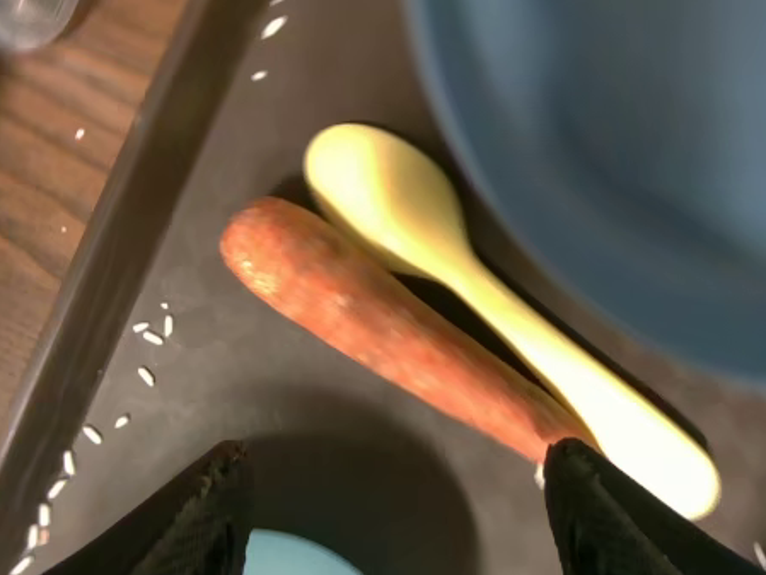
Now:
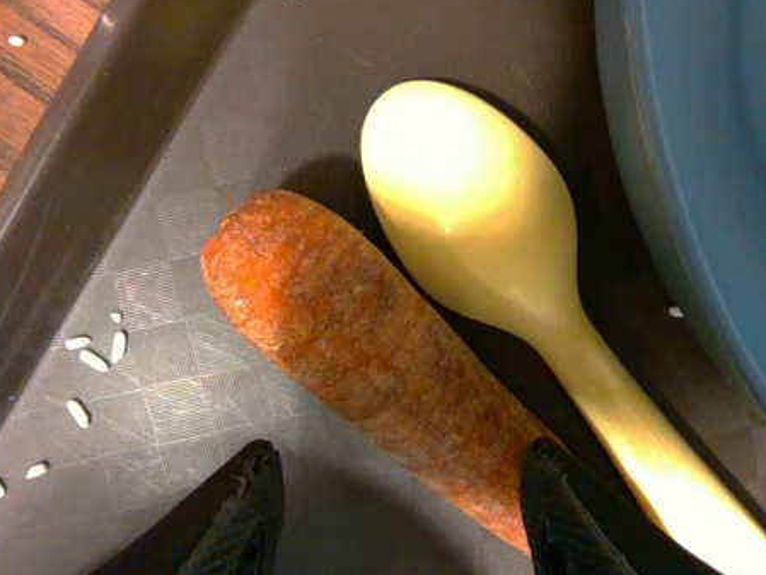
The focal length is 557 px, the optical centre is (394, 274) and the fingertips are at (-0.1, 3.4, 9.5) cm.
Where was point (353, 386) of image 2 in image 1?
[325, 306]
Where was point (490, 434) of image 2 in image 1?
[418, 329]
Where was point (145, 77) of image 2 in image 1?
[169, 147]
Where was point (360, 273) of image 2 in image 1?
[321, 237]
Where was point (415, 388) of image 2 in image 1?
[364, 303]
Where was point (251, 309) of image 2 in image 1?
[255, 266]
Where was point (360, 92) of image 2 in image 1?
[305, 136]
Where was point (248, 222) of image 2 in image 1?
[247, 213]
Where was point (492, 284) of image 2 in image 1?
[408, 243]
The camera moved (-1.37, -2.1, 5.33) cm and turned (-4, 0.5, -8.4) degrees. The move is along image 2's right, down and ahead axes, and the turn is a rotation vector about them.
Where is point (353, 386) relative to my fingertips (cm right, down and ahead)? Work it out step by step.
In image 1: (325, 306)
Lens distortion: small
With the camera's turn undone = (325, 306) rotated by (4, -0.5, 8.4) degrees = (319, 256)
Shift in y = 256 - 386 = -130 px
Pixels from centre = 256 - 274 = -18 px
Depth = (focal length · move down - pixels from centre · move ahead) / shift = (557 · (-2.1) - (-18) · 5.33) / (-130) = (-1169.7 - (-95.94)) / (-130) = -1073.76 / (-130) = 8.3 cm
Right of the camera = (x - centre x) · depth / focal length = (353 - 394) · 8.3 / 557 = -0.6 cm
Down from the camera = (y - centre y) · depth / focal length = (386 - 274) · 8.3 / 557 = 1.7 cm
From the fingertips = (right, down, depth) - fingertips = (-0.6, 1.7, 8.3) - (-0.1, 3.4, 9.5) = (-0.5, -1.7, -1.2) cm
Between the fingers? no
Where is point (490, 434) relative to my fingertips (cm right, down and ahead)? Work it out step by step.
In image 1: (418, 329)
Lens distortion: small
With the camera's turn undone = (418, 329) rotated by (4, -0.5, 8.4) degrees = (408, 293)
Shift in y = 293 - 434 = -141 px
Pixels from centre = 293 - 274 = 19 px
Depth = (focal length · move down - pixels from centre · move ahead) / shift = (557 · (-2.1) - 19 · 5.33) / (-141) = (-1169.7 - 101.27) / (-141) = -1270.97 / (-141) = 9.0 cm
Right of the camera = (x - centre x) · depth / focal length = (490 - 394) · 9.0 / 557 = 1.6 cm
Down from the camera = (y - centre y) · depth / focal length = (434 - 274) · 9.0 / 557 = 2.6 cm
From the fingertips = (right, down, depth) - fingertips = (1.6, 2.6, 9.0) - (-0.1, 3.4, 9.5) = (1.7, -0.8, -0.5) cm
Between the fingers? yes
